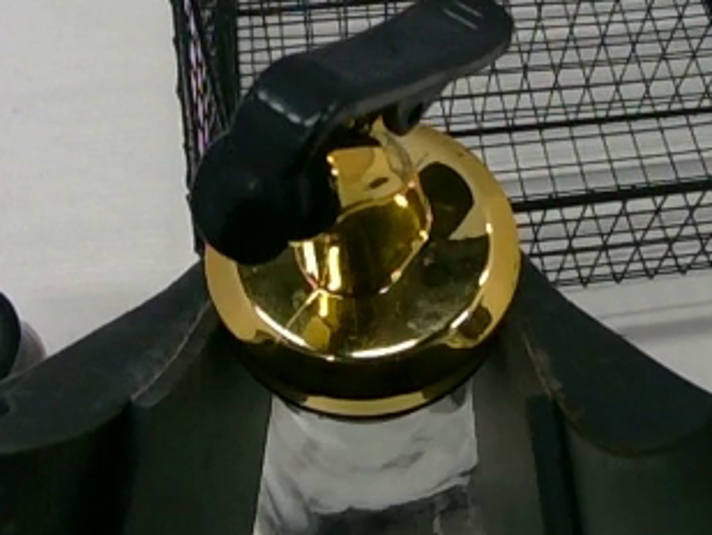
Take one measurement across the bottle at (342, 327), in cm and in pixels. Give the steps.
True size ~ 3.1 cm
Opposite edges: (229, 332), (501, 321)
Size in the image = sqrt((501 - 229)**2 + (332 - 321)**2) = 272 px
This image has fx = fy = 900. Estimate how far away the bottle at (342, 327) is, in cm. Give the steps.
Distance from the camera = focal length * true size / size in the image = 900 * 3.1 / 272 = 10.3 cm
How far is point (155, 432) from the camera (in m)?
0.074
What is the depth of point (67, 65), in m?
0.426
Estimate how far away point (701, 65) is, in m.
0.436
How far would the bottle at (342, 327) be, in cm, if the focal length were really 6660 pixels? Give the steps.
Distance from the camera = focal length * true size / size in the image = 6660 * 3.1 / 272 = 75.9 cm
